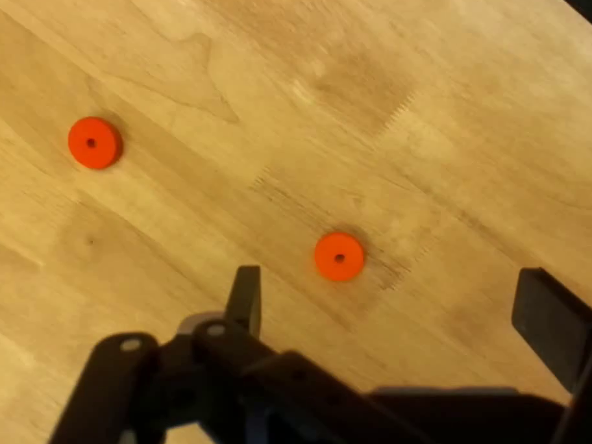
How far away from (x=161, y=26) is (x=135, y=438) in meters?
0.305

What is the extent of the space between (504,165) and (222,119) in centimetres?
20.1

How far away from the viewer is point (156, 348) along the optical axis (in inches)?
4.28

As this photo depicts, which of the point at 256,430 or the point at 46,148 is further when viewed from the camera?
the point at 46,148

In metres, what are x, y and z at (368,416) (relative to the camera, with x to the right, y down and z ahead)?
(0.012, 0.032, 0.078)

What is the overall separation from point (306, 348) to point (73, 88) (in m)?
0.263

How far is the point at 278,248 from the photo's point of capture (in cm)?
36.3

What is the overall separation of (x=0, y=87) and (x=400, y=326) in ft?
1.140

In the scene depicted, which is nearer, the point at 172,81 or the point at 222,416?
the point at 222,416

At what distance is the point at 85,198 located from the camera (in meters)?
0.364

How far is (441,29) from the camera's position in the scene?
31.3cm

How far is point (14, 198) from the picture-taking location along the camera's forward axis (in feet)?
1.209

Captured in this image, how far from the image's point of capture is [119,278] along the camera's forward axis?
37.9cm

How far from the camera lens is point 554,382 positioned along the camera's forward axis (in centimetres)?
37.6

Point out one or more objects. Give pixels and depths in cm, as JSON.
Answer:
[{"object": "disc", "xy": [340, 263], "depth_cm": 35.1}]

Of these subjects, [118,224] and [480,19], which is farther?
[118,224]

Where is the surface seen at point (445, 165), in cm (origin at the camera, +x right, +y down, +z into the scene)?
(10.6, -4.0, 33.7)

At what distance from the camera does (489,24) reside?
0.310 m
